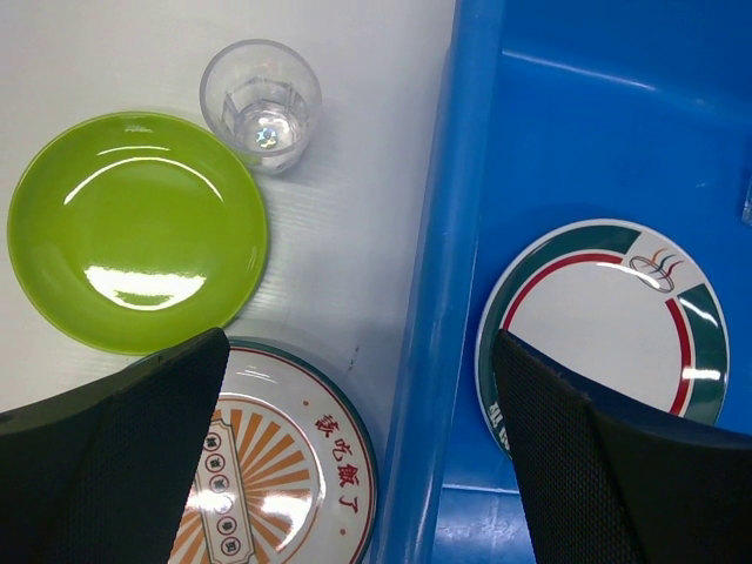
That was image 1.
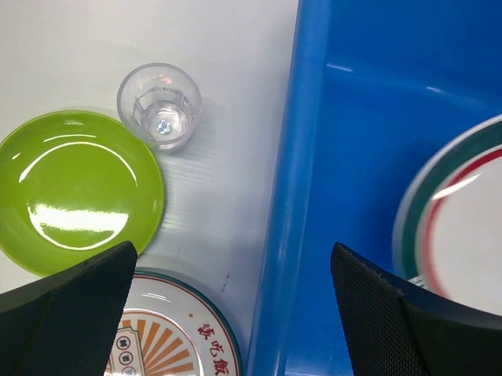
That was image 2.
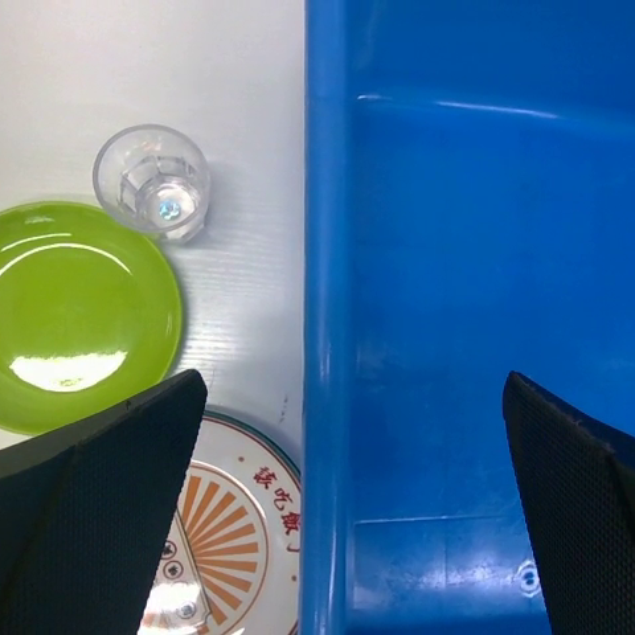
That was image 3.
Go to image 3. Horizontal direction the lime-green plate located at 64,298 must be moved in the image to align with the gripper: right.
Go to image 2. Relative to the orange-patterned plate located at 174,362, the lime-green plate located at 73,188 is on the left in the image.
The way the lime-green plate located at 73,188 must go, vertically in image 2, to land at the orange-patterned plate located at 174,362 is down.
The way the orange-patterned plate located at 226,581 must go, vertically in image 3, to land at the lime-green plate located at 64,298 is up.
